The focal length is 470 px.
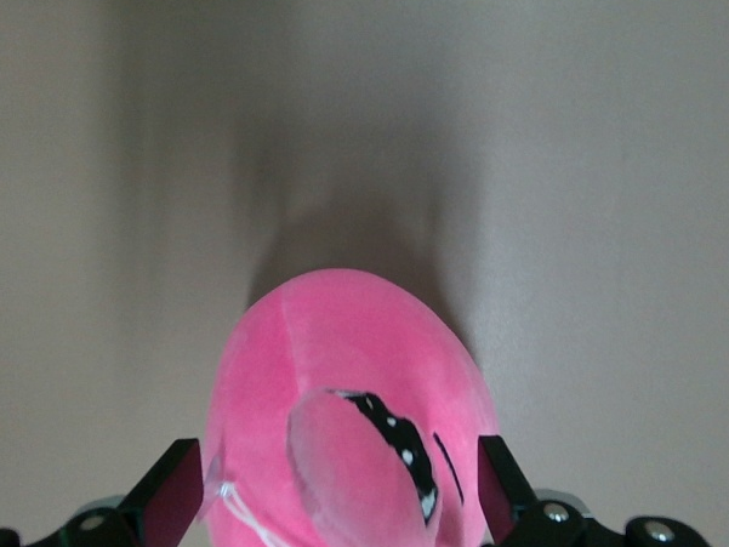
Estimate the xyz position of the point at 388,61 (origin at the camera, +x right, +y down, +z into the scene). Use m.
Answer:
(0.016, -0.135, 0.298)

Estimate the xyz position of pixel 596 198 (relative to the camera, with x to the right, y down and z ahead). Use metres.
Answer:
(0.144, -0.047, 0.289)

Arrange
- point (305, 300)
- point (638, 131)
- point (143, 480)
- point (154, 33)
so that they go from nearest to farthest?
1. point (143, 480)
2. point (305, 300)
3. point (638, 131)
4. point (154, 33)

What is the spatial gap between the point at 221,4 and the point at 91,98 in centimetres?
11.2

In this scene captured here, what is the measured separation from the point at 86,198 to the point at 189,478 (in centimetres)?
26.6

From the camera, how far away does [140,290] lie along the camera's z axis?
0.33 meters

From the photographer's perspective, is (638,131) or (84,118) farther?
(84,118)

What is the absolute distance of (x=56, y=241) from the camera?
1.111ft

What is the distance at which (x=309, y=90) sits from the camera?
0.31 meters

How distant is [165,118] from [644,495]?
406 millimetres

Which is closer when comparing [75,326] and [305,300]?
[305,300]

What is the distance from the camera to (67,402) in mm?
349

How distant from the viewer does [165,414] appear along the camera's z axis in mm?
339

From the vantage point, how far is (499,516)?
12.4 centimetres

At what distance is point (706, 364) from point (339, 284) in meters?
0.24

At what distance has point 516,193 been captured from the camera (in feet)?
0.97

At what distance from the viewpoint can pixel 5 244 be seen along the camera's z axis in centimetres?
34.4

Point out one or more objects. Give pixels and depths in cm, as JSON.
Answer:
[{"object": "plush", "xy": [343, 383], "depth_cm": 18.2}]
